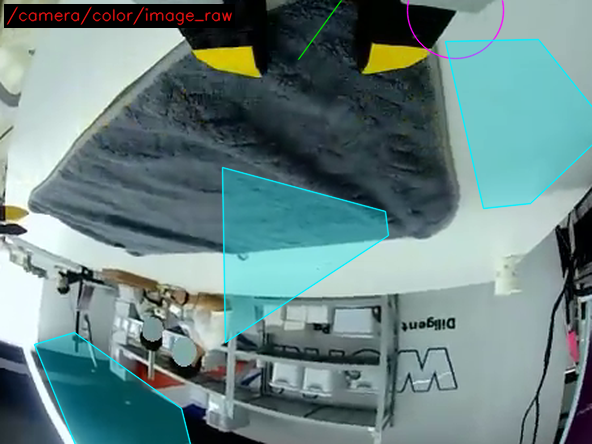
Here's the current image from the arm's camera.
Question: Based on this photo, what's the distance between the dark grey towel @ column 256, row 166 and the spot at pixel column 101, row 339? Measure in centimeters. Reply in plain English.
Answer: Straight-line distance, the dark grey towel @ column 256, row 166 to the spot at pixel column 101, row 339: 664.5 centimeters.

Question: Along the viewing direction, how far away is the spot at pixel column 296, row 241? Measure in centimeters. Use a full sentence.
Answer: The depth of the spot at pixel column 296, row 241 is 39.4 centimeters.

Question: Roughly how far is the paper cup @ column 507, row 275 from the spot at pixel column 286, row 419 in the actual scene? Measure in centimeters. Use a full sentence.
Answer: The vector from the paper cup @ column 507, row 275 to the spot at pixel column 286, row 419 has a length of 313.9 centimeters.

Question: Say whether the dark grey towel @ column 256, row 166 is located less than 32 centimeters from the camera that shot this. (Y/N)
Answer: Y

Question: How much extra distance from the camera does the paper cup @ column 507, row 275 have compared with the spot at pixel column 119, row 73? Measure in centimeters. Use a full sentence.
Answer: Measured from the camera, the paper cup @ column 507, row 275 sits behind the spot at pixel column 119, row 73 by 34.6 centimeters.

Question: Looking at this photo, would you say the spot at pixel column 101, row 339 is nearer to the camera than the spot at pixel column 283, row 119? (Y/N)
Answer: N

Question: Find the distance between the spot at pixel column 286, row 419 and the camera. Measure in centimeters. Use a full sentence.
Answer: The z-distance from the camera to the spot at pixel column 286, row 419 is 263.8 centimeters.

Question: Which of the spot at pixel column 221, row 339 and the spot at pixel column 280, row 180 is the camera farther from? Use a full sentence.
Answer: Measured from the camera, the farther of the spot at pixel column 221, row 339 and the spot at pixel column 280, row 180 is the spot at pixel column 221, row 339.

